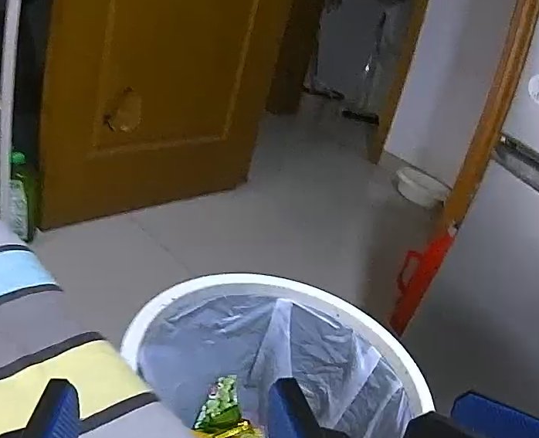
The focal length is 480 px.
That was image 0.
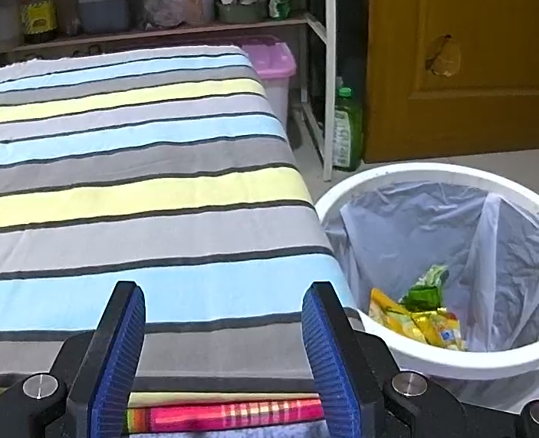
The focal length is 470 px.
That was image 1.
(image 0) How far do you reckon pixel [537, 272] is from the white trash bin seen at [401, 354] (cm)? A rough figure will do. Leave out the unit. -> 33
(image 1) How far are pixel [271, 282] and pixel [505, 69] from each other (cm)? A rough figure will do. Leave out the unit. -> 134
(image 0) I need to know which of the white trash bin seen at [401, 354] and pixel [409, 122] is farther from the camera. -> pixel [409, 122]
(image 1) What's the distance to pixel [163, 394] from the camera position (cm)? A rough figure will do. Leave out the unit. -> 19
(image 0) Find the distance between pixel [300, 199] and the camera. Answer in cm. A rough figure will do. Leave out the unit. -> 191
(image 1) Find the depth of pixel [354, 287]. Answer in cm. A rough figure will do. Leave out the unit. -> 45
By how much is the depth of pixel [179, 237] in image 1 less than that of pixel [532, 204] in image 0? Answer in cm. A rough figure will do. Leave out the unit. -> 29
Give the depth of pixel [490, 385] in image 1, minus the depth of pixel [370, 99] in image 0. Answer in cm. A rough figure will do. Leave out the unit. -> -341
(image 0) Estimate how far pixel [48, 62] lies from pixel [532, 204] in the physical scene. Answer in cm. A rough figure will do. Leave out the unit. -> 102
